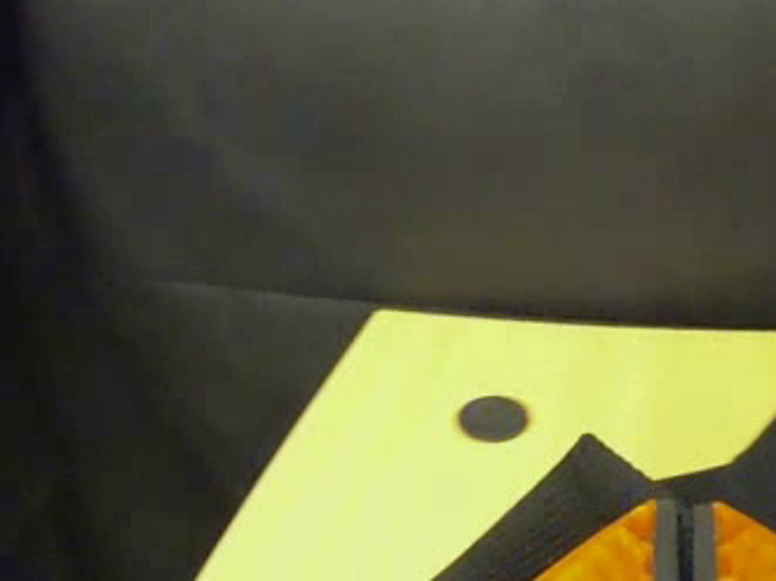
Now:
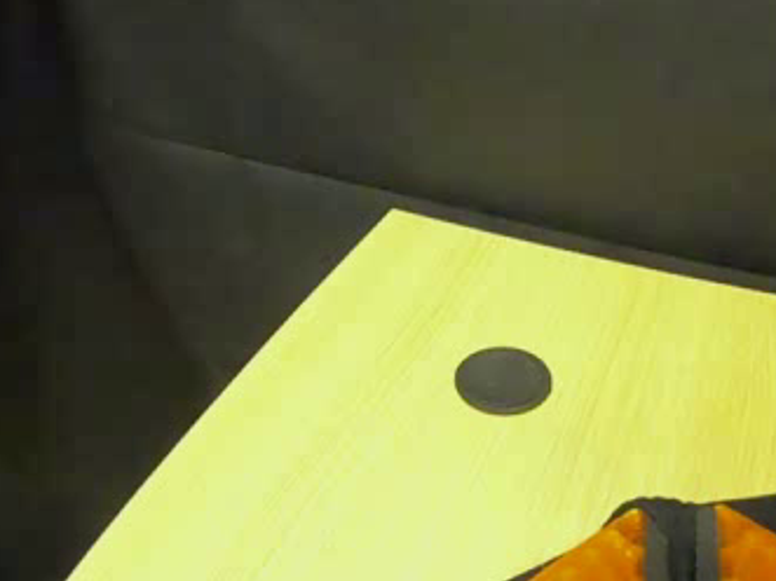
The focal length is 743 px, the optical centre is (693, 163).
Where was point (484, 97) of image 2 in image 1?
[437, 210]
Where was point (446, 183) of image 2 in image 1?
[418, 288]
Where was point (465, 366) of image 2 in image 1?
[460, 428]
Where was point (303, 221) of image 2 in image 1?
[302, 333]
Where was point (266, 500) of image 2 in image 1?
[330, 535]
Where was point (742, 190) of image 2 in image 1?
[658, 255]
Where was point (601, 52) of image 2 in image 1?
[524, 161]
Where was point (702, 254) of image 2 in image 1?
[637, 313]
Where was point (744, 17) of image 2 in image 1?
[630, 118]
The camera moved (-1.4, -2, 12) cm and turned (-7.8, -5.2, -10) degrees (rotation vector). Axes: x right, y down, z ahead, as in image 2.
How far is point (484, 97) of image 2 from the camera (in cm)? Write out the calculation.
Same point in image 1: (437, 210)
Lens distortion: too large to triangulate
Estimated depth ≈ 49.6 cm
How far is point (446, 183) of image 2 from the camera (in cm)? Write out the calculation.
Same point in image 1: (418, 288)
Lens distortion: too large to triangulate
Estimated depth ≈ 53.3 cm
